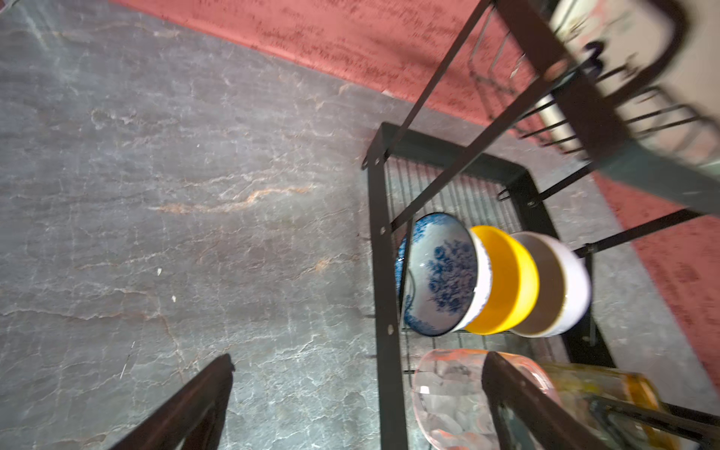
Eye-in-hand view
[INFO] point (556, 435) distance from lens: 6.1 centimeters
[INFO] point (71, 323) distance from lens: 20.2 centimeters
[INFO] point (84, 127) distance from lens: 27.4 centimeters
